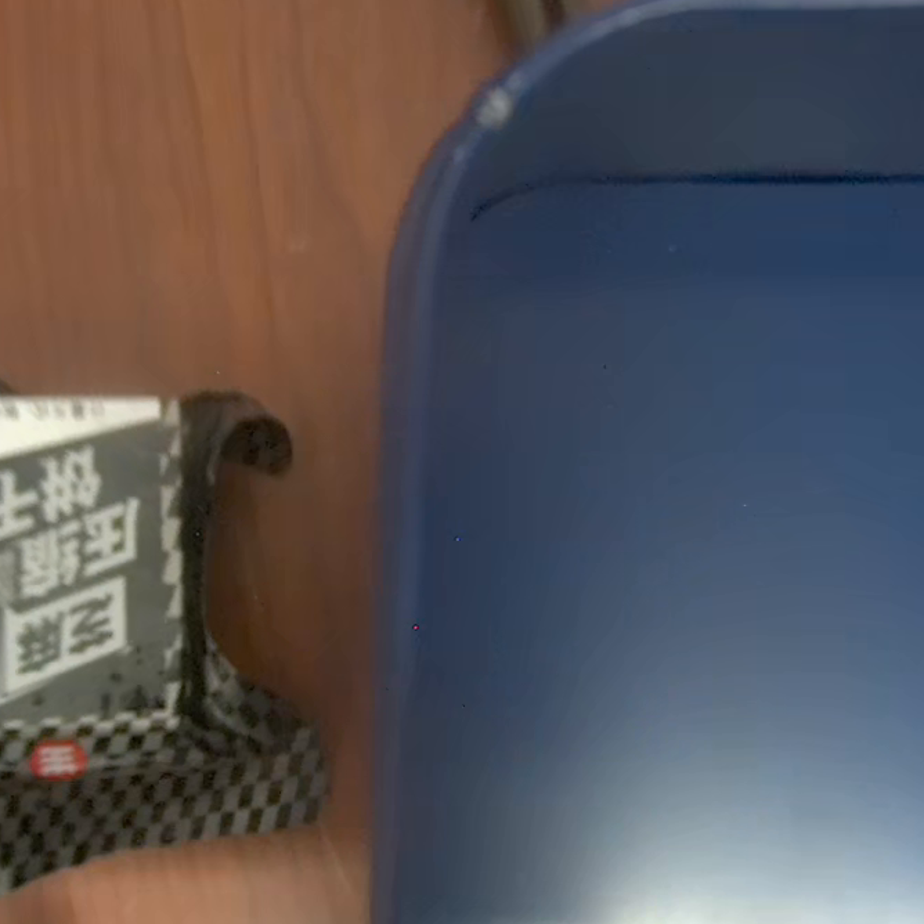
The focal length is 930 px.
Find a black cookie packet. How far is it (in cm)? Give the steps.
Position in the image: (75, 736)
Opposite edges: (18, 396), (68, 865)
Size in the image = sqrt((68 - 18)^2 + (865 - 396)^2) = 472 px
True size: about 6.3 cm
Distance = focal length * true size / size in the image = 930 * 6.3 / 472 = 12.4 cm
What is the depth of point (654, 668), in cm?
14.3
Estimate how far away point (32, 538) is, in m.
0.120
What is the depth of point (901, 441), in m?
0.145
